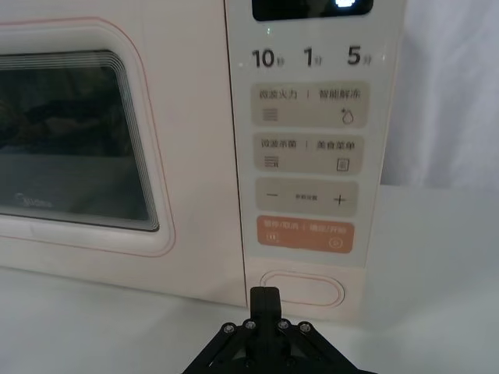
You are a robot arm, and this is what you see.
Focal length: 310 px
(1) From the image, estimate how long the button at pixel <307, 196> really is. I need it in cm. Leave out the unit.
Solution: 5.8
